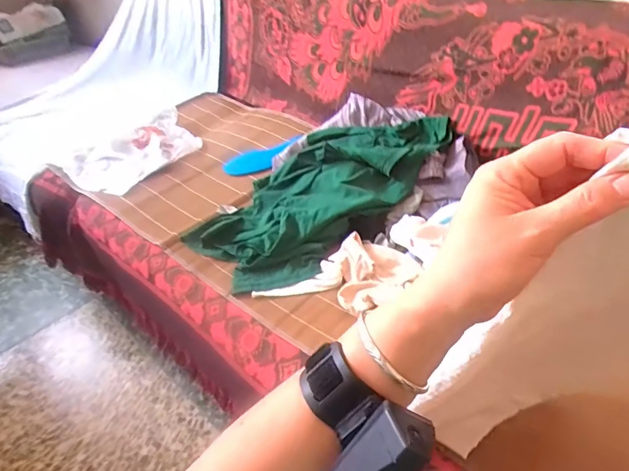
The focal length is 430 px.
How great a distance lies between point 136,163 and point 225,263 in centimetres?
44.3

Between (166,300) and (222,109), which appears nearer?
(166,300)

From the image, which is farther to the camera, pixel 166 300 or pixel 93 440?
pixel 93 440

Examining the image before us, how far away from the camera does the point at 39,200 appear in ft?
3.77

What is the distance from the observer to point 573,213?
21.4 centimetres

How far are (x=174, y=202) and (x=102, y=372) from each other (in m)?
0.50

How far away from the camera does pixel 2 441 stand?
42.28 inches

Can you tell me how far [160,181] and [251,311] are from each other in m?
0.50

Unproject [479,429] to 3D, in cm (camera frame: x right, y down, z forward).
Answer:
(20.6, 24.4, 52.7)

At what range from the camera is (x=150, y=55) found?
1.55 m

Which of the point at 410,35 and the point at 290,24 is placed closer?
the point at 410,35

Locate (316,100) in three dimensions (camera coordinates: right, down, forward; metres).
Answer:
(0.006, -0.393, 1.259)

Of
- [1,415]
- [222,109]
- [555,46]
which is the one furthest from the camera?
[222,109]

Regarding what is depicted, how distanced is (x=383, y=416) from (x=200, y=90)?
1.48m

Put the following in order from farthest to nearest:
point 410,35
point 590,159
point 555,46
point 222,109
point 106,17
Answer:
point 106,17 → point 222,109 → point 410,35 → point 555,46 → point 590,159

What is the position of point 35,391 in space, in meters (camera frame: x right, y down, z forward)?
(-0.687, 0.387, 1.126)

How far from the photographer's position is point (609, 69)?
742 mm

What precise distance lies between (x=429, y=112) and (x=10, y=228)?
4.704 ft

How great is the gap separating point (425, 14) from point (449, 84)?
163 millimetres

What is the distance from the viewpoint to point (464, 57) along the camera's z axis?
3.030ft

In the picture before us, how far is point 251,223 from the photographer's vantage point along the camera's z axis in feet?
2.97

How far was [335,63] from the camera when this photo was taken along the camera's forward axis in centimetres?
117.2

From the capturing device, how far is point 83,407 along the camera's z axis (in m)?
1.09
